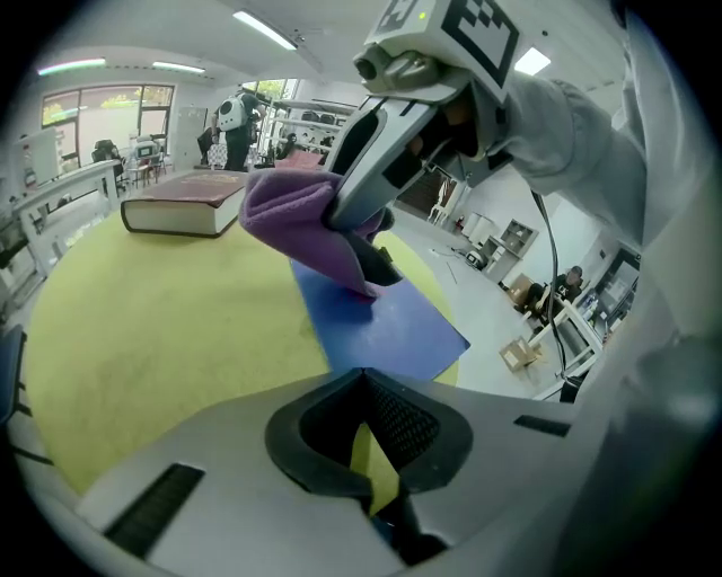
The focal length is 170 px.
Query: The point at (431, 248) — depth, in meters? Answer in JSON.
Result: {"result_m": 3.422}
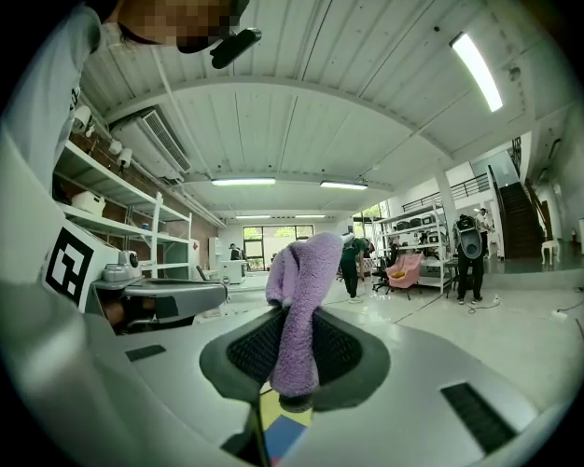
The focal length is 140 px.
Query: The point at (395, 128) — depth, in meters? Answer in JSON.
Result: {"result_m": 1.682}
